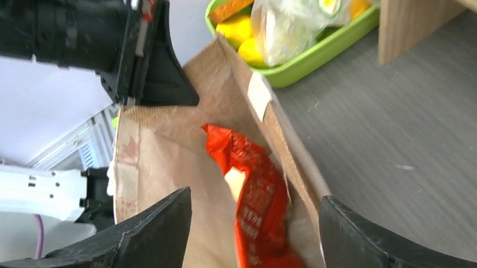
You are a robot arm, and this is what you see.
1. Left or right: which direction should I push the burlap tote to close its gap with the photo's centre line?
Right
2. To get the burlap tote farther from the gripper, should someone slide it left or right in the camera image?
Left
